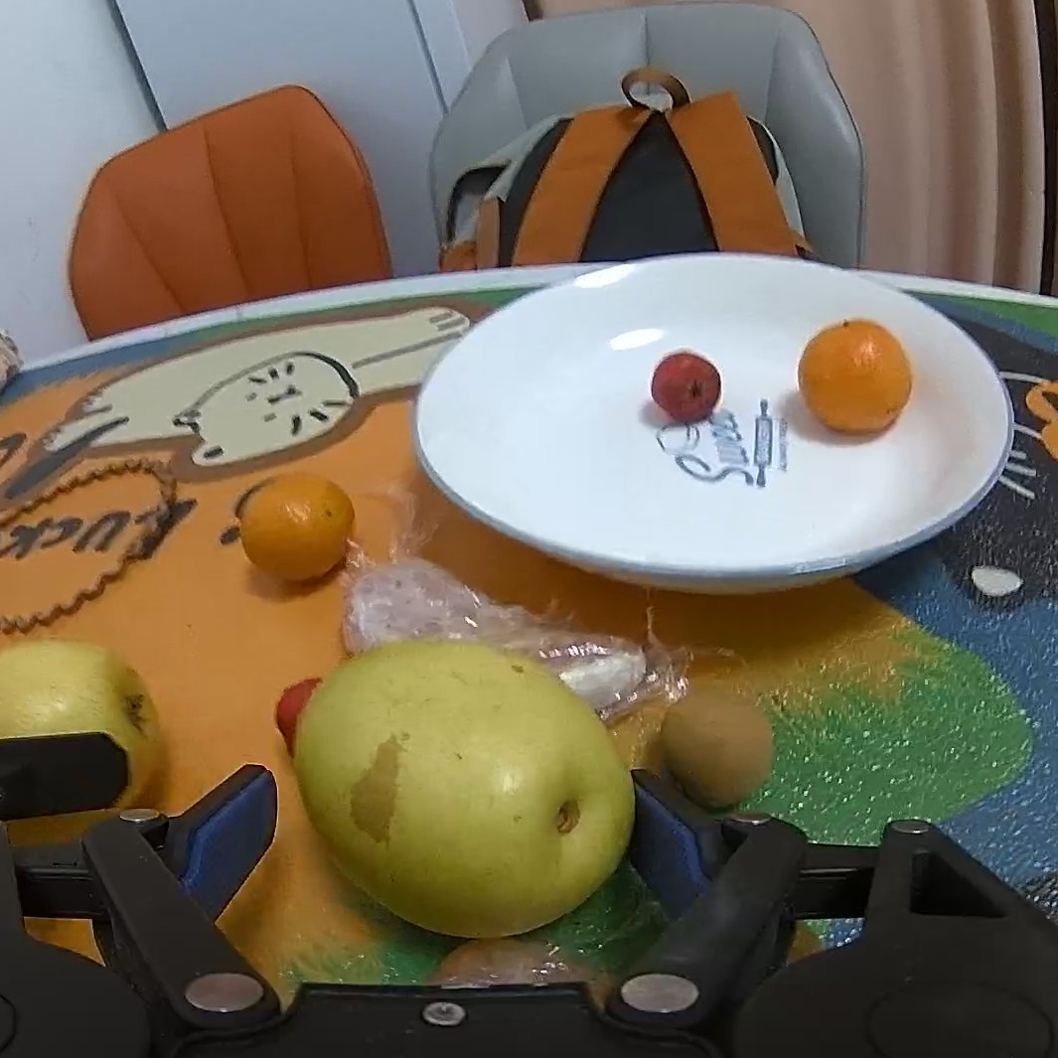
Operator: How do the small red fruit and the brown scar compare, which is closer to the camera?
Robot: the brown scar
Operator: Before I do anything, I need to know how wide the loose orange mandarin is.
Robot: approximately 4.2 centimeters
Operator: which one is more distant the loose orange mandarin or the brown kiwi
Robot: the loose orange mandarin
